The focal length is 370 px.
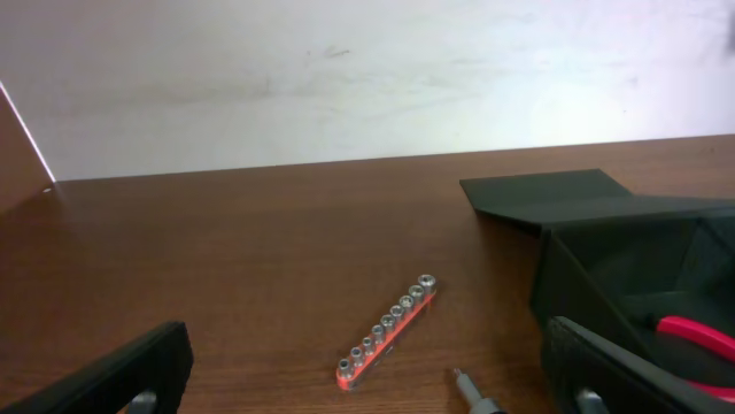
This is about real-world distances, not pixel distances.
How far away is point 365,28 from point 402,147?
0.628 ft

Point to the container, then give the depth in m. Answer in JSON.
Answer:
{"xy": [586, 286], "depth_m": 0.240}

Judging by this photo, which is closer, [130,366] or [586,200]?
[130,366]

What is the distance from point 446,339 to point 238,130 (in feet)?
1.539

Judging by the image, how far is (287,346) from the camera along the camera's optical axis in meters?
0.309

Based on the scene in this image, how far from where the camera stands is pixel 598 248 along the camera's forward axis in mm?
294

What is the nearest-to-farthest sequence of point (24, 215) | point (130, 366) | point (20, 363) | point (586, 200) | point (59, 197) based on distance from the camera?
point (130, 366), point (20, 363), point (586, 200), point (24, 215), point (59, 197)

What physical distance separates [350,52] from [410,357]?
433 mm

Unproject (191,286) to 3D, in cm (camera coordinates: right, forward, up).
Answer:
(-18.3, 38.4, -8.2)

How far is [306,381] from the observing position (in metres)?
0.280

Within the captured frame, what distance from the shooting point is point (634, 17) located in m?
0.522

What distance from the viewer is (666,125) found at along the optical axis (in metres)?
0.603

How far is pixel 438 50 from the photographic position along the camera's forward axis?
544 millimetres

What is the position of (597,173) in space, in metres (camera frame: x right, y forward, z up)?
(0.327, 0.527, 0.049)

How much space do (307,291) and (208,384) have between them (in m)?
0.117

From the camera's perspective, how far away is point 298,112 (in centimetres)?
59.1

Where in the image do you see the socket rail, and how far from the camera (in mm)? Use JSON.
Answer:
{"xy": [388, 329], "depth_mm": 294}

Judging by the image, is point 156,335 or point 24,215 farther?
point 24,215

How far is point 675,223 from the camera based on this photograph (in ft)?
0.940
